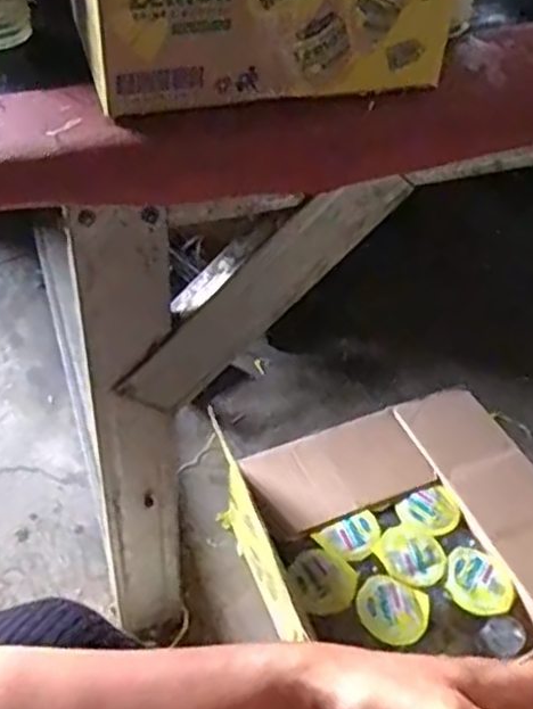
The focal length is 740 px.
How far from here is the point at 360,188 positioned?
57.8 cm

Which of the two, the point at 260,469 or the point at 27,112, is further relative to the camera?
the point at 260,469

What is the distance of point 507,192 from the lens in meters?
1.155

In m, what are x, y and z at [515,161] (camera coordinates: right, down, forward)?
(0.206, -0.161, 0.613)

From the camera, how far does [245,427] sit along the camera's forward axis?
1179 mm

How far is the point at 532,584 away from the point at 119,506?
1.536 feet

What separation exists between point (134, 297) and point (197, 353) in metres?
0.086

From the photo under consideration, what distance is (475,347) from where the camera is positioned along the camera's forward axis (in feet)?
4.026

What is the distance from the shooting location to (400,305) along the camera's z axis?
3.890ft

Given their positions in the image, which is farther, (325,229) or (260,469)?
(260,469)

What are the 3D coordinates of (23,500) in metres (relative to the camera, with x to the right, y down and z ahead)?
(-0.337, 0.200, 1.025)

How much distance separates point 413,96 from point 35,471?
30.58 inches

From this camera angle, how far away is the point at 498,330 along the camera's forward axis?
4.020 feet

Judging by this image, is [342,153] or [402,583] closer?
[342,153]

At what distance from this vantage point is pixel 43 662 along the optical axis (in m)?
0.358

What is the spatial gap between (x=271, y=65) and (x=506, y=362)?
2.885 feet

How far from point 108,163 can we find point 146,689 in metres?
0.302

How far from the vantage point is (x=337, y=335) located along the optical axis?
1.193 m

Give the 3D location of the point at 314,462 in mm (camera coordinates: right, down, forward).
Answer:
(59, 131, 943)

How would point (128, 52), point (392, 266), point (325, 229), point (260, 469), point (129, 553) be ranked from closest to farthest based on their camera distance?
point (128, 52), point (325, 229), point (129, 553), point (260, 469), point (392, 266)

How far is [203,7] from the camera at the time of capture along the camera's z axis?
427mm

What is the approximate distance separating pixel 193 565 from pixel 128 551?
0.268 metres

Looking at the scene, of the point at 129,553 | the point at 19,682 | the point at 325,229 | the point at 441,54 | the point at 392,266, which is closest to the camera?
the point at 19,682
